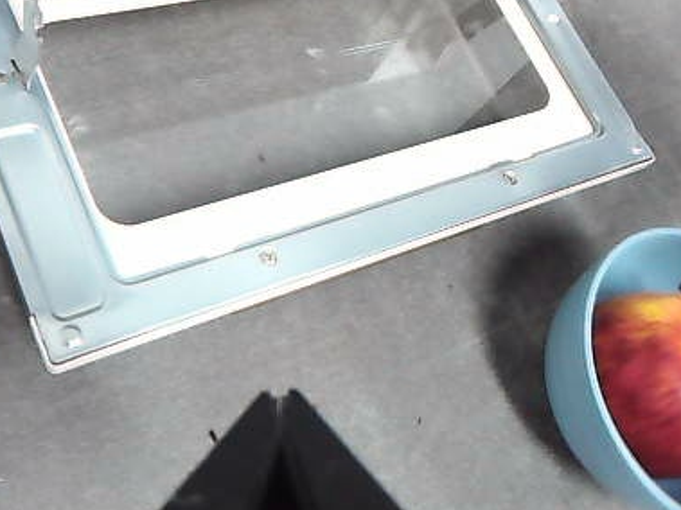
Which is at a greater distance from the camera, the point at [385, 49] or the point at [47, 9]? Use a full sentence.

Comparing the point at [47, 9] and the point at [385, 49], the more distant object is the point at [385, 49].

0.2 m: is the point at [538, 0] farther than that from the camera?

Yep.

is the camera less than 0.08 m away from the point at [308, 451]

Nope.

What's the camera depth reading for the point at [74, 99]? Use a full sentence.

The range from the camera to the point at [74, 99] is 0.340 m.

